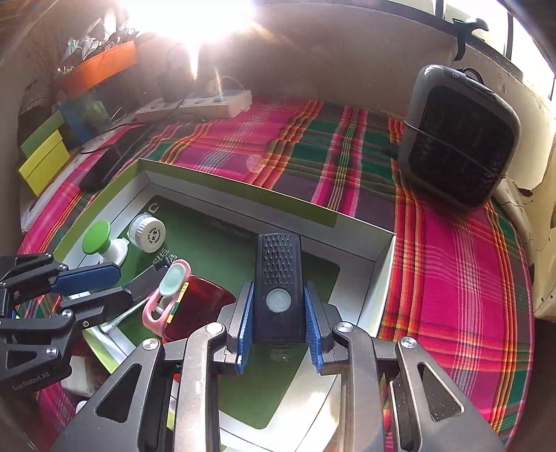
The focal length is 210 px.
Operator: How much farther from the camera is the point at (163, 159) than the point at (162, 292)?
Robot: 12.0 centimetres
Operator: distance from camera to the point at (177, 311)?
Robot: 10.1 centimetres
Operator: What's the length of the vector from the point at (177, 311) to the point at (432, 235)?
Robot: 20.0 centimetres
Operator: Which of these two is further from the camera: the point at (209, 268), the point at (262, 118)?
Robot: The point at (262, 118)
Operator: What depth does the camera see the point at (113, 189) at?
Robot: 16.4 centimetres
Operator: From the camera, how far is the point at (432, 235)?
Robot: 15.1 centimetres
